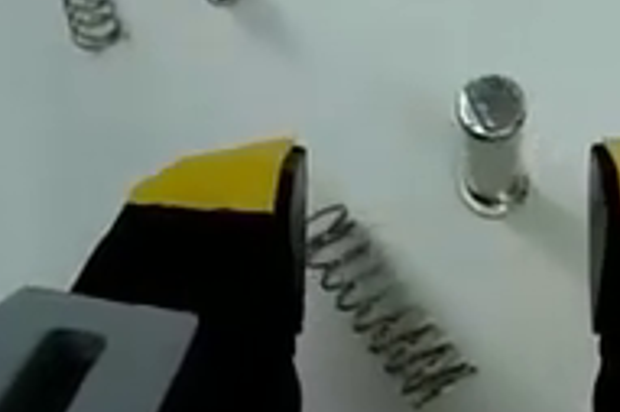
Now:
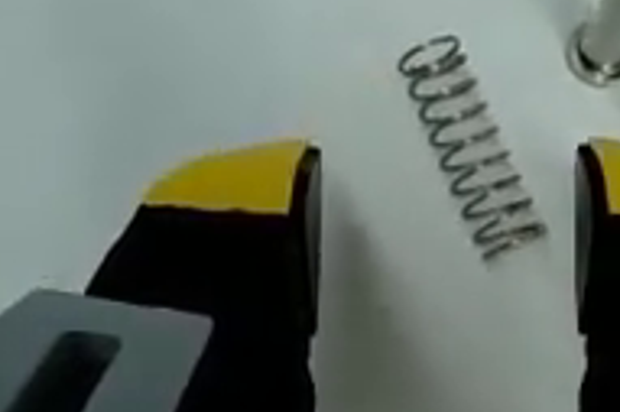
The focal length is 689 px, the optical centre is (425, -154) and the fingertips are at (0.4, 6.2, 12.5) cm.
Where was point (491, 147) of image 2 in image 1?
[397, 303]
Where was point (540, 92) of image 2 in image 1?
[441, 233]
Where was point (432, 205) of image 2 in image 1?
[353, 363]
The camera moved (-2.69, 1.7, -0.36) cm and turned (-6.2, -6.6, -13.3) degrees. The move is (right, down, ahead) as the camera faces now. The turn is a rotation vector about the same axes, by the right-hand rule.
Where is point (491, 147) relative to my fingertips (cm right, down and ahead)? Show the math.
In image 1: (397, 303)
Lens distortion: too large to triangulate
Estimated depth ≈ 14.6 cm
Right of the camera ≈ 1.5 cm
Down from the camera ≈ 6.9 cm
From the fingertips = (right, down, depth) − fingertips = (1.5, 6.9, 14.6) − (0.4, 6.2, 12.5) = (1.1, 0.7, 2.1) cm
Would the fingertips close on that exact spot? no
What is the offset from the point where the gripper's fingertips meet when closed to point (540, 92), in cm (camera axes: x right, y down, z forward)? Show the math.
In image 1: (441, 233)
Lens distortion: too large to triangulate
Estimated depth ≈ 15.4 cm
Right of the camera ≈ 2.7 cm
Down from the camera ≈ 5.8 cm
From the fingertips = (right, down, depth) − fingertips = (2.7, 5.8, 15.4) − (0.4, 6.2, 12.5) = (2.3, -0.4, 2.9) cm
Would the fingertips close on that exact spot? no
